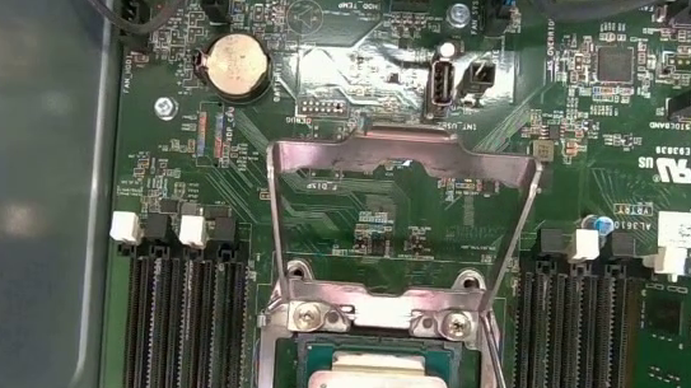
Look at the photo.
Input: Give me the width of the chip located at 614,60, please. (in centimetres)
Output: around 1.2 centimetres
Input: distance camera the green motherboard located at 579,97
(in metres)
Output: around 0.164 metres
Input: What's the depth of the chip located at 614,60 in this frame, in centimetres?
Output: around 16.3 centimetres
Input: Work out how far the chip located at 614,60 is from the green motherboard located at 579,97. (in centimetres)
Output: around 1.7 centimetres
